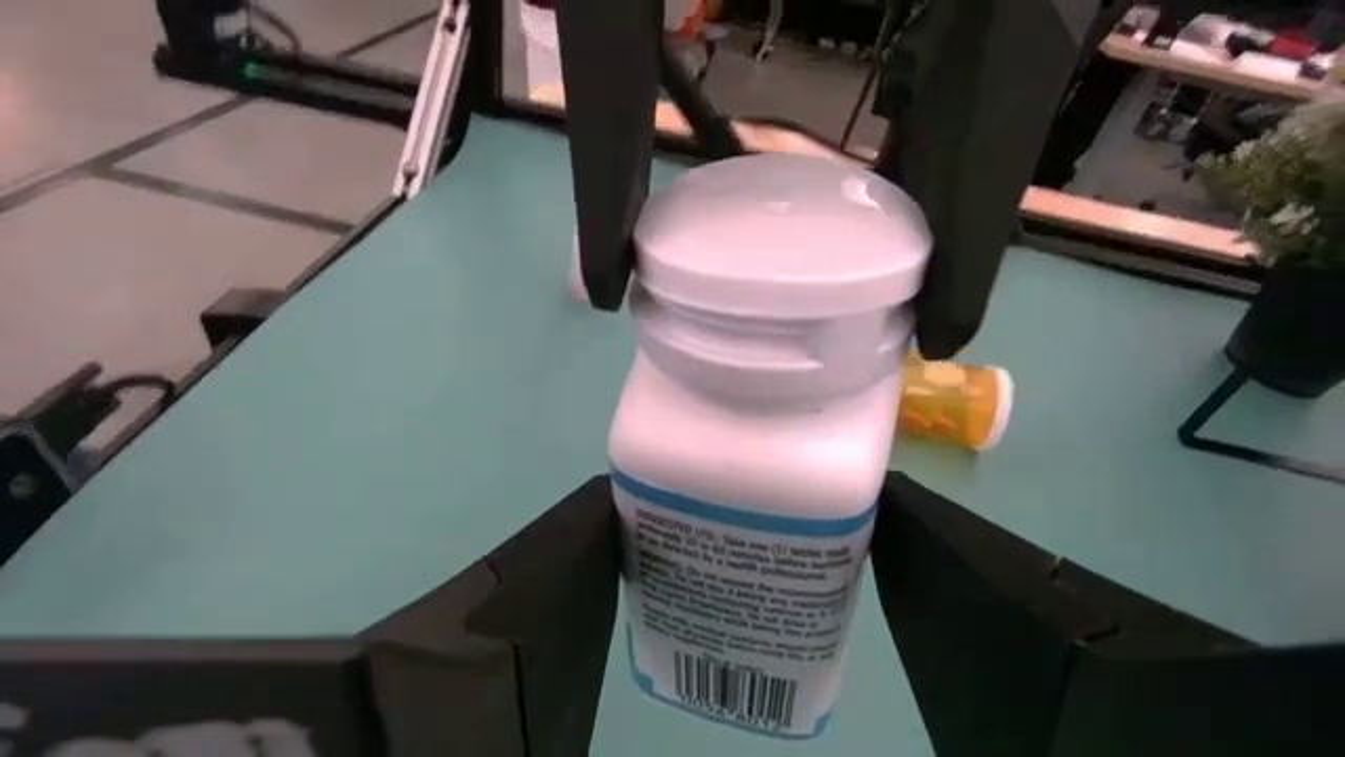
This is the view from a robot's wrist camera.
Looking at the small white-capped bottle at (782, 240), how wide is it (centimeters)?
I'd put it at 3.6 centimeters.
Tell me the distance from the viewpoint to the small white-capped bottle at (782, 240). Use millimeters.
Approximately 84 millimeters.
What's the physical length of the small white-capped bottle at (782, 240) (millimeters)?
It measures roughly 88 millimeters.
